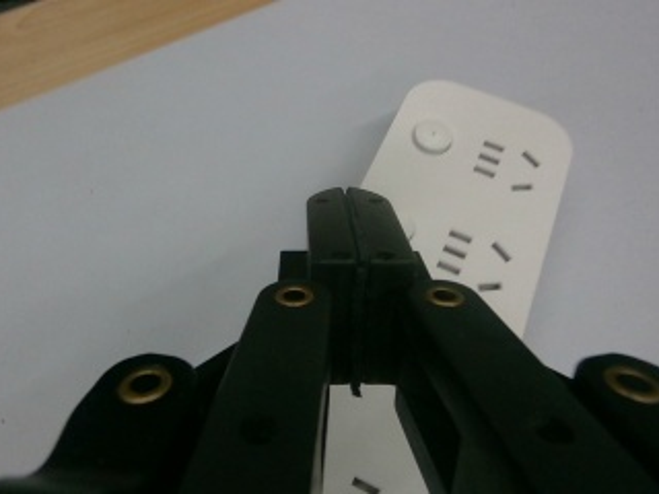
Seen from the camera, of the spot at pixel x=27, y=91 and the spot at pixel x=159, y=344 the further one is the spot at pixel x=27, y=91.
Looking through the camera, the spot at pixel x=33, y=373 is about 15.9 centimeters away.
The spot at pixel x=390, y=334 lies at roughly 8.7 centimeters from the camera.
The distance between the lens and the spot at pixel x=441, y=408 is 6.7 centimeters.
